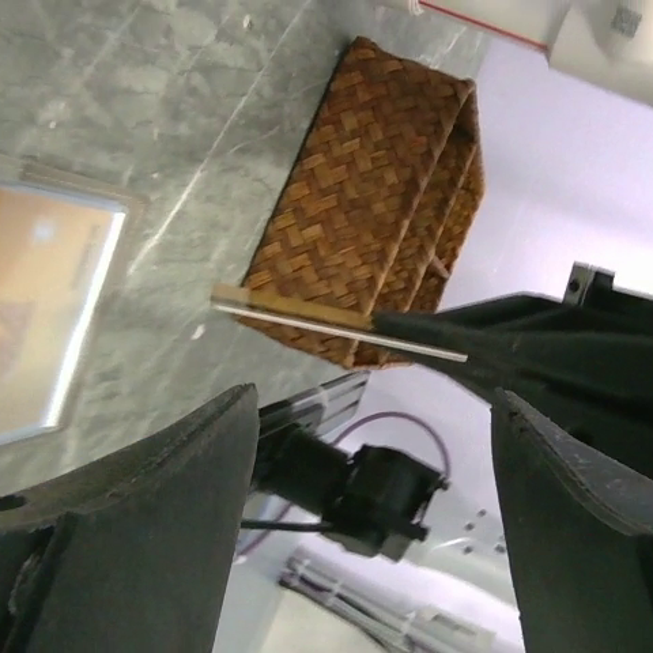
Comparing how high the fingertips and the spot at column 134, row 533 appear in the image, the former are higher.
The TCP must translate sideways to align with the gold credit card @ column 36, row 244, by 0.109 meters to the left.
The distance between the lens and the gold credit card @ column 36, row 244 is 0.184 meters.
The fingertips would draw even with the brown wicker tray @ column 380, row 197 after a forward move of 0.194 meters.
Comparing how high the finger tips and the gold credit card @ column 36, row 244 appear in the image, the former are lower.
